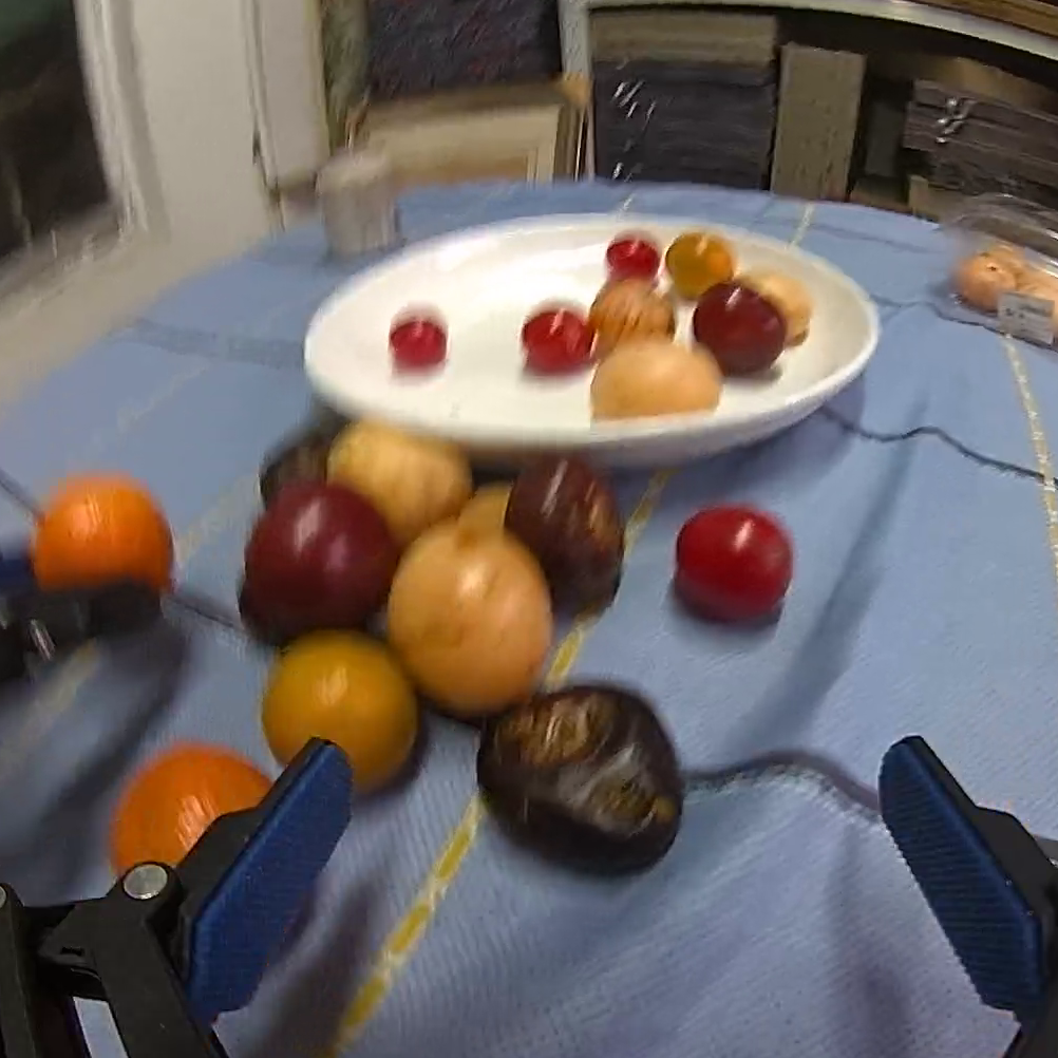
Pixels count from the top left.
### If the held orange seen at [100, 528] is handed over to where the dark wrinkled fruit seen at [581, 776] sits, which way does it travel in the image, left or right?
Right.

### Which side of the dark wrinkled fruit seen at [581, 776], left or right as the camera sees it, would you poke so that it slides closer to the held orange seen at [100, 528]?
Right.

